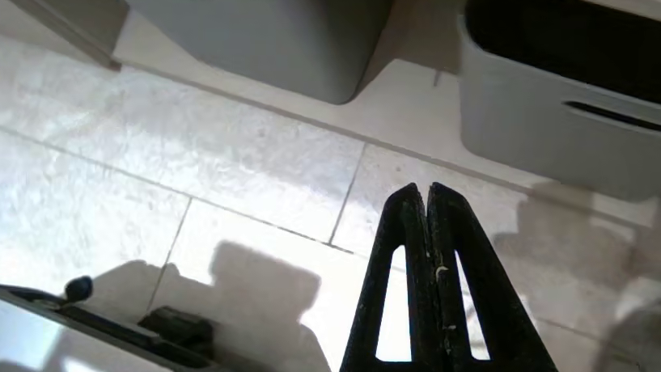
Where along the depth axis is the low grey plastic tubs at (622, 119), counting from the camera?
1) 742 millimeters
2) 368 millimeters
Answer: 2)
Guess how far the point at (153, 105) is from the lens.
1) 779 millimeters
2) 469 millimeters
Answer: 1)
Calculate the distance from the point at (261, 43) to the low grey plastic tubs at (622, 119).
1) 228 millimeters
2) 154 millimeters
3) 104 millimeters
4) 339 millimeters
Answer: 4)
